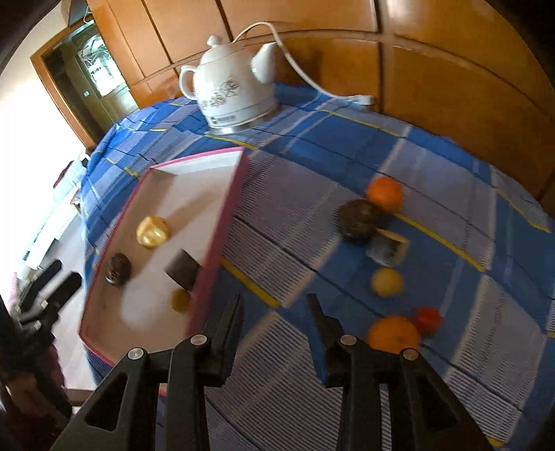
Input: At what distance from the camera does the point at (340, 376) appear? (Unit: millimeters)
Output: 64mm
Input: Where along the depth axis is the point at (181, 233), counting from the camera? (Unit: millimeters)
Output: 249mm
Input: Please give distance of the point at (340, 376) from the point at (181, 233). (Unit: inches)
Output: 9.4in
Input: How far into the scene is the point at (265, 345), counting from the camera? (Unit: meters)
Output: 0.168m
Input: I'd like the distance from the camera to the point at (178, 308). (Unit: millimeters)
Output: 182mm
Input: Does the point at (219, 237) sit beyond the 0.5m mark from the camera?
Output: no
